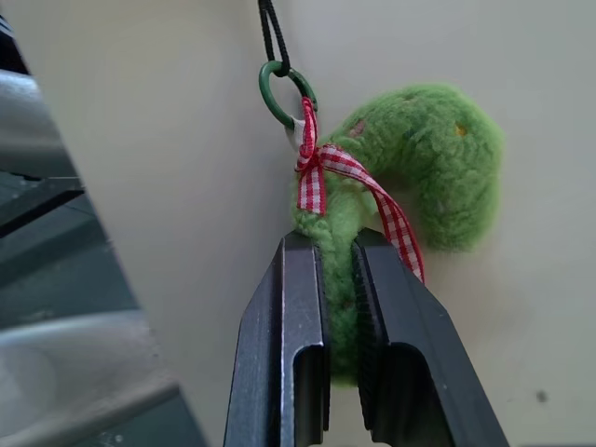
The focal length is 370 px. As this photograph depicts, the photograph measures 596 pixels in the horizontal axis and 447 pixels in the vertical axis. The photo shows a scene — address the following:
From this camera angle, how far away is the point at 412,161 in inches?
3.69

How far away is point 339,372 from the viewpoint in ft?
0.239

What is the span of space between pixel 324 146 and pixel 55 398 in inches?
11.05

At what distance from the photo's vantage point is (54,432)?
249 mm

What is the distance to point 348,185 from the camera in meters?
0.090

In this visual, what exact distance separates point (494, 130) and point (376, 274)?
0.050 m

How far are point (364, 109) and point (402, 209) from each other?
30mm

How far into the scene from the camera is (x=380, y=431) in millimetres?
67

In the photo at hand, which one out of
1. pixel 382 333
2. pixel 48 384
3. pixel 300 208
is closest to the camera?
pixel 382 333

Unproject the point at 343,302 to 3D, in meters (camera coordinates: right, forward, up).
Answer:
(0.010, 0.077, -0.017)

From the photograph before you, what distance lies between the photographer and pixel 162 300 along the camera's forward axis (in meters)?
0.115

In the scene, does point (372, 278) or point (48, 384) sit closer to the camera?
point (372, 278)

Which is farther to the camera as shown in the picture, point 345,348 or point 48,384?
point 48,384

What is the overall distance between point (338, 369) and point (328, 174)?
4.5cm

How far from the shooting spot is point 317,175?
0.090 m

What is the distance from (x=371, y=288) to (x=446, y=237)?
0.035m

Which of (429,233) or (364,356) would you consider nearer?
(364,356)

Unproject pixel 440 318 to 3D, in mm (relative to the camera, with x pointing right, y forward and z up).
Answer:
(26, 65, -17)

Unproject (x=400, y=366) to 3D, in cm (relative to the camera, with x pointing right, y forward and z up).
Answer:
(1.8, 6.1, -2.4)

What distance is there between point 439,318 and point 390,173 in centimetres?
4.6

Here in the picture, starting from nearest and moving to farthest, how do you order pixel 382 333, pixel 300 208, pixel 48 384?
pixel 382 333
pixel 300 208
pixel 48 384

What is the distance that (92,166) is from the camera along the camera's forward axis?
0.430 feet

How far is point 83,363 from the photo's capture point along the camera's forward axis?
0.906 ft
